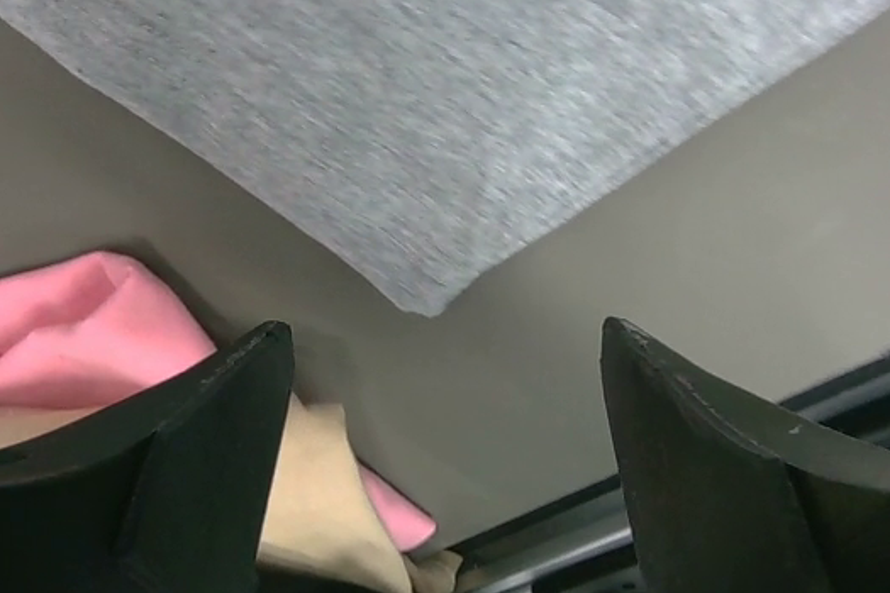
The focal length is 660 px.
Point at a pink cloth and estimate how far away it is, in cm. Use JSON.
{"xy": [85, 331], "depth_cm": 17.9}
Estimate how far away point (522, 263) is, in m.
0.191
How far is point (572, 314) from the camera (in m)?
0.204
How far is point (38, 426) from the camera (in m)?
0.192
